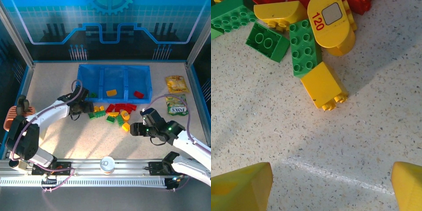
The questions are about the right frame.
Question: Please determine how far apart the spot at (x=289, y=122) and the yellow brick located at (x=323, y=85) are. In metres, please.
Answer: 0.080 m

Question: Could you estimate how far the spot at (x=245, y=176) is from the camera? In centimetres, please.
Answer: 7.6 cm

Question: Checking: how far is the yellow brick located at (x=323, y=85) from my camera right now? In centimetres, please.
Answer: 17.6 cm

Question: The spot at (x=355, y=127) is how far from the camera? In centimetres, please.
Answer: 19.3 cm

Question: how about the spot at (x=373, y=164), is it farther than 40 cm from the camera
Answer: Nope

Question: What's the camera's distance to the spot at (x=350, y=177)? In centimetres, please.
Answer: 19.4 cm

